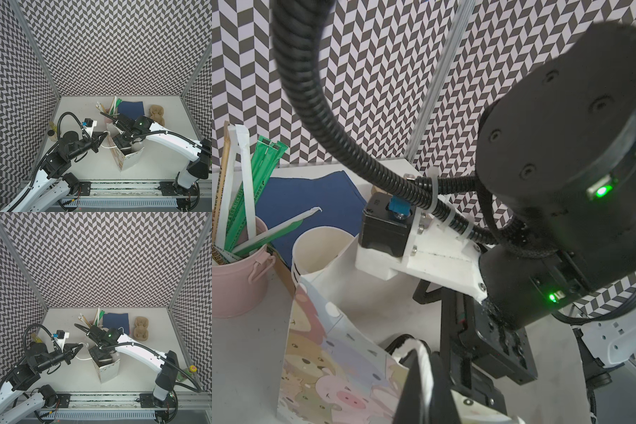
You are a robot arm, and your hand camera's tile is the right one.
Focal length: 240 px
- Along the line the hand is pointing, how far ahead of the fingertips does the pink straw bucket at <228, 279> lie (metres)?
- 0.180 m
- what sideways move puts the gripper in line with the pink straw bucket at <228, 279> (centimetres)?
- 23.8 cm to the left
